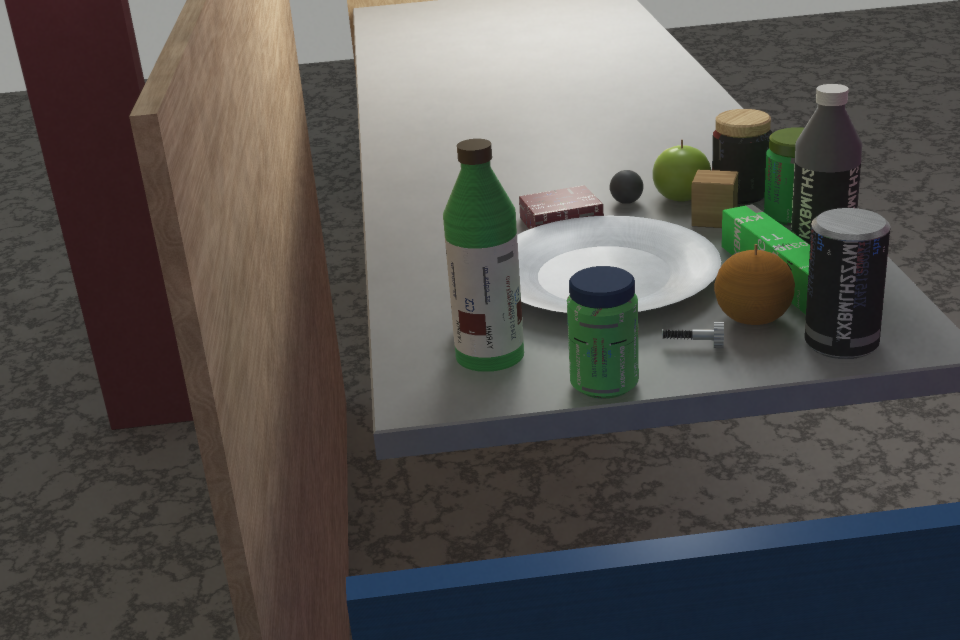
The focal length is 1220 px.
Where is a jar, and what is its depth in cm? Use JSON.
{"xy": [603, 331], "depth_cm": 102.2}
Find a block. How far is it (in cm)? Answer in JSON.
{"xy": [713, 196], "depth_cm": 134.7}
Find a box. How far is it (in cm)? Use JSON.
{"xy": [559, 206], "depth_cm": 137.7}
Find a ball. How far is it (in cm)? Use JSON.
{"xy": [626, 186], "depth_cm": 141.9}
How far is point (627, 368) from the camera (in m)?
1.046
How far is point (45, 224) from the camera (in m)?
4.032
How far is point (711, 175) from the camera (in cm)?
136.1
